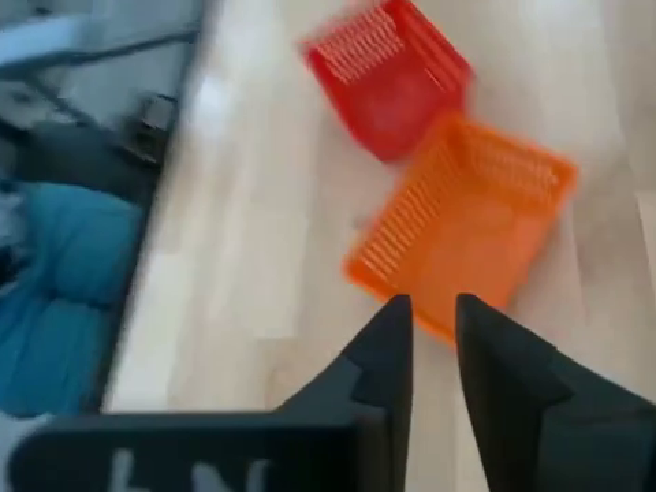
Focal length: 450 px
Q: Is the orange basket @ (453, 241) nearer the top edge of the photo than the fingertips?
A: yes
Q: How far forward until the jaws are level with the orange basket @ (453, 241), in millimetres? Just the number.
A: 258
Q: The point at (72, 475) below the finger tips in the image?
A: yes
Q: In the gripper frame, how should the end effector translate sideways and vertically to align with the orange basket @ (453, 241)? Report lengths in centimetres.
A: right 3.7, down 7.2
